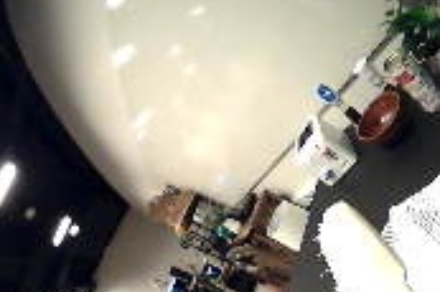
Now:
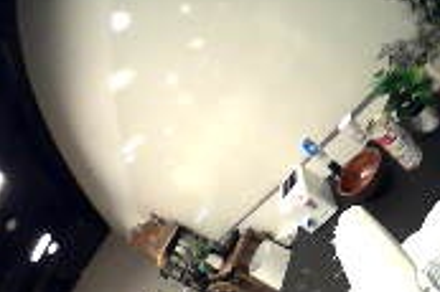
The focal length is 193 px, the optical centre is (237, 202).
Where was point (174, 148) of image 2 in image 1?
[183, 113]
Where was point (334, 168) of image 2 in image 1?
[352, 115]
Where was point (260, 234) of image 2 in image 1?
[277, 197]
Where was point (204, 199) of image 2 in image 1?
[219, 164]
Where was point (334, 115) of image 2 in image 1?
[348, 61]
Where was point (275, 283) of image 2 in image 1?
[294, 244]
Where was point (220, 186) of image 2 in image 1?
[233, 148]
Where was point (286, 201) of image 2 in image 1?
[302, 153]
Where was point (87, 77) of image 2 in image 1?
[88, 54]
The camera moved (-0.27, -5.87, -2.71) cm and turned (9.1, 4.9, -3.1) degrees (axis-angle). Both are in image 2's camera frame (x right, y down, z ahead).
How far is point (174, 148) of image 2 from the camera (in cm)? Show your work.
Same point in image 1: (183, 113)
Lens distortion: too large to triangulate
Estimated depth ≈ 135.3 cm
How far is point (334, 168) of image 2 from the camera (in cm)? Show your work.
Same point in image 1: (352, 115)
Lens distortion: too large to triangulate
Estimated depth ≈ 67.7 cm
